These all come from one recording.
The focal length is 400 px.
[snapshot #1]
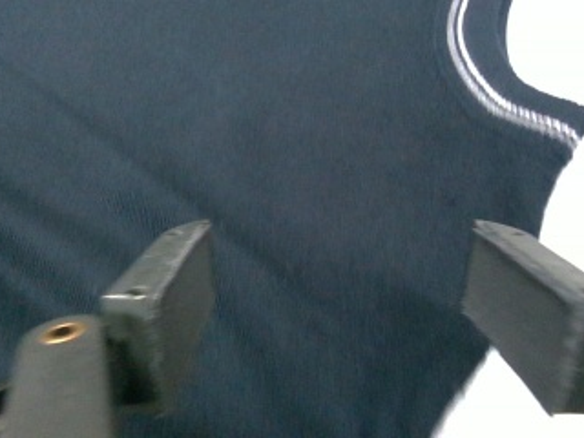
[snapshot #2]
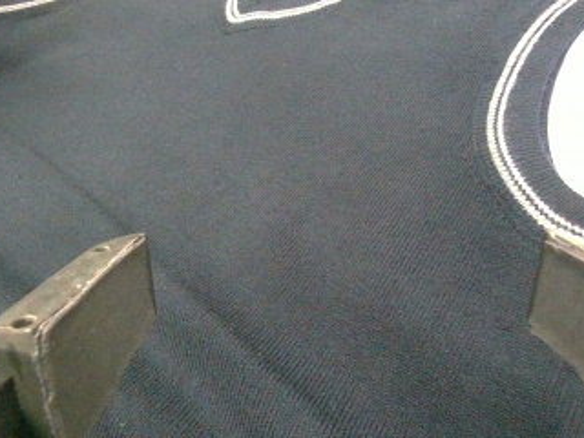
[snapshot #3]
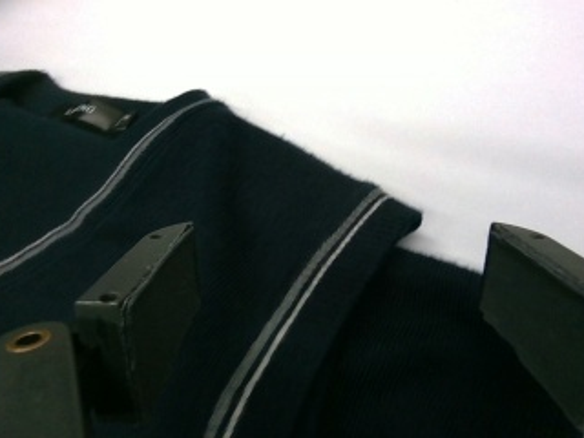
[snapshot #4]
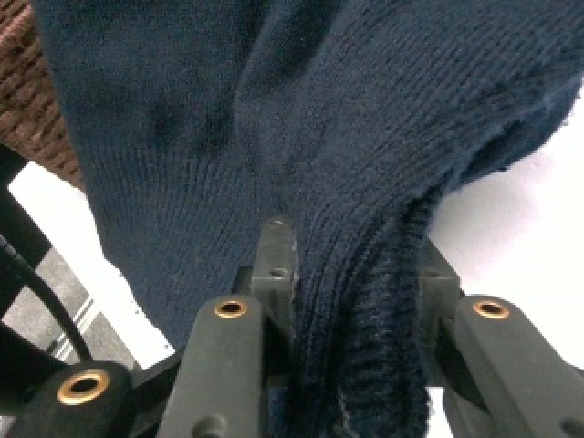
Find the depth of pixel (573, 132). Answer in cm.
17.3
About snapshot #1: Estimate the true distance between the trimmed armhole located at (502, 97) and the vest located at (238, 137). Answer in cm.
11.9
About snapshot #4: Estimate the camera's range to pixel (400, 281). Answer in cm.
7.4
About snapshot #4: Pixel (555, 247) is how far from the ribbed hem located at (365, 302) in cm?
12.4
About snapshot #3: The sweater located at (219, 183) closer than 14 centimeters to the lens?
no
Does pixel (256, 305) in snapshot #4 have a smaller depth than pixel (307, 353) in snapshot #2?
yes
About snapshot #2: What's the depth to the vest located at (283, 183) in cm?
19.4
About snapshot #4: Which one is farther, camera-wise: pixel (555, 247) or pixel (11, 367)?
pixel (11, 367)
